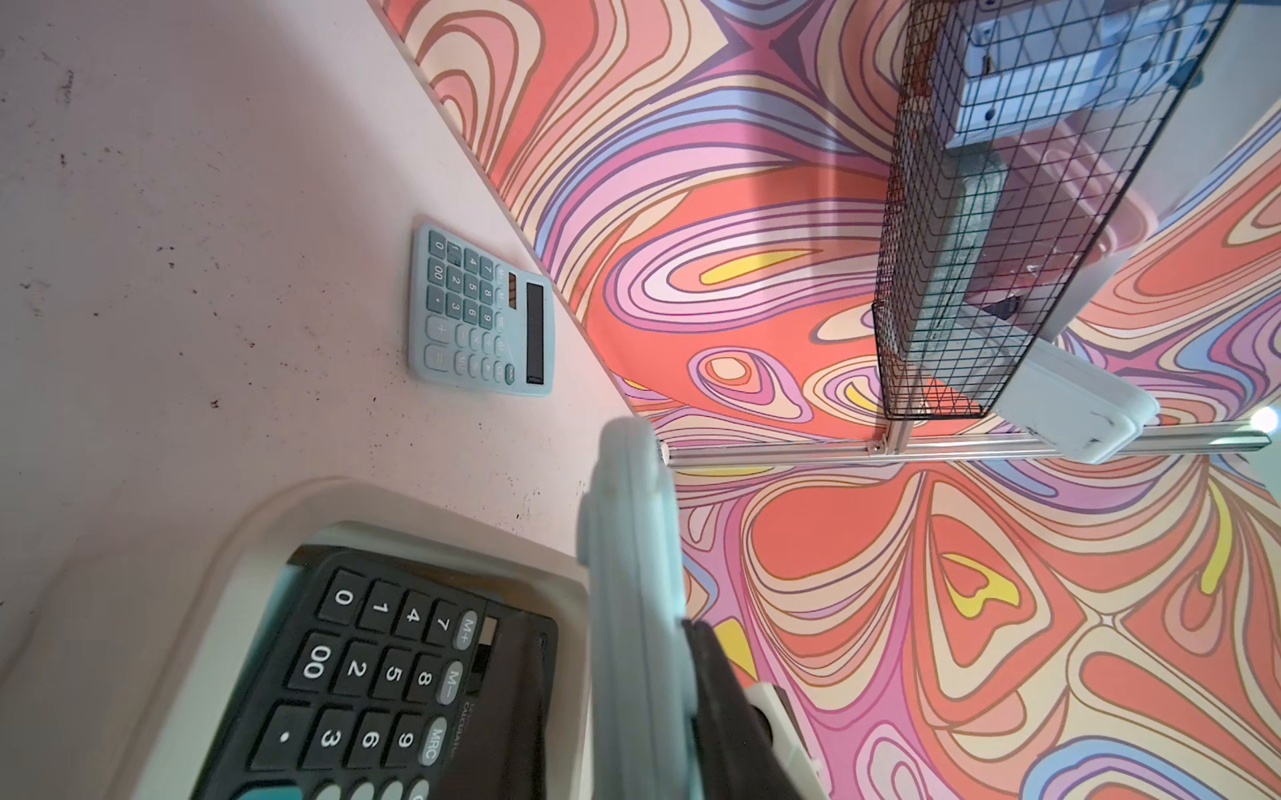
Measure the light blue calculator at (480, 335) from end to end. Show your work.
Real size ≈ 11.9 cm
Edge pixels: (477, 389), (487, 252)
Apparent size = sqrt((487 - 477)^2 + (389 - 252)^2) = 137 px
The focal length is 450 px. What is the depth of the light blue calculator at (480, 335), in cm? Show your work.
Distance = focal length * real size / apparent size = 450 * 11.9 / 137 = 39.1 cm
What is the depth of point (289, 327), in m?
0.262
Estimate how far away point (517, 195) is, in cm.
49.8
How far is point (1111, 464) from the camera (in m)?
0.732
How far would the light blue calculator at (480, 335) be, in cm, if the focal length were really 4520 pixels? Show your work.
Distance = focal length * real size / apparent size = 4520 * 11.9 / 137 = 392.6 cm
